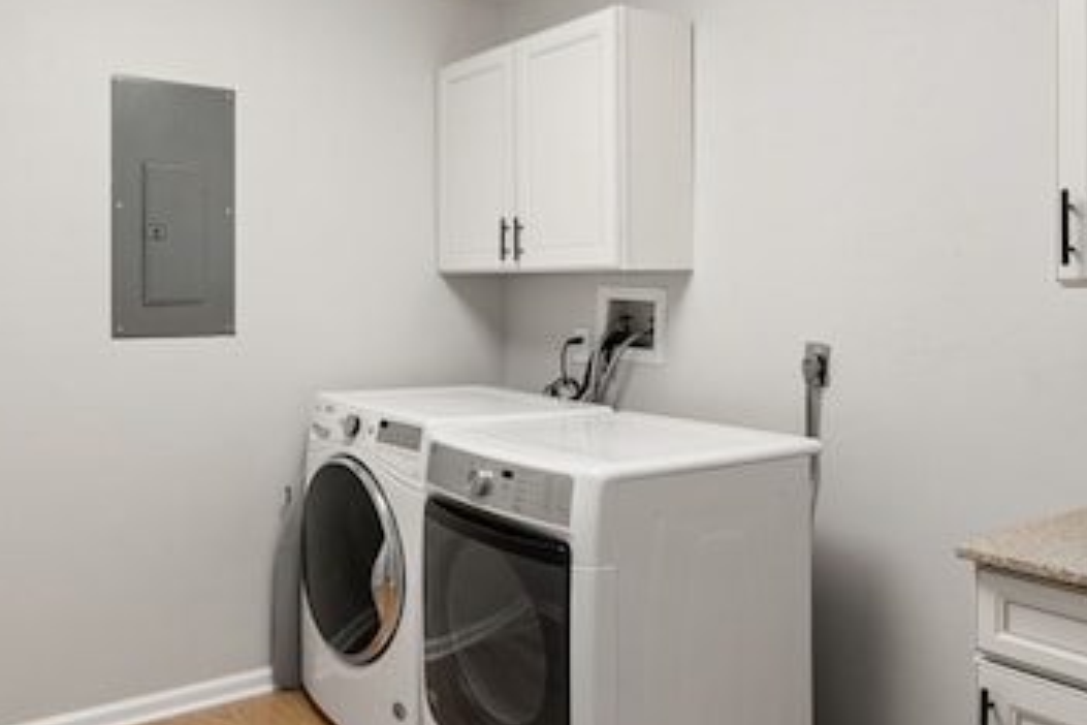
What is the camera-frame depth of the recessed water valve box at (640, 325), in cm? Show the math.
Edges: (638, 286), (639, 361)
Real span across the view: about 22.9 cm
Span in the image = sqrt((639 - 638)^2 + (361 - 286)^2) = 75 px
Focal length: about 940 px
Depth = focal length * real span / span in the image = 940 * 22.9 / 75 = 287.0 cm
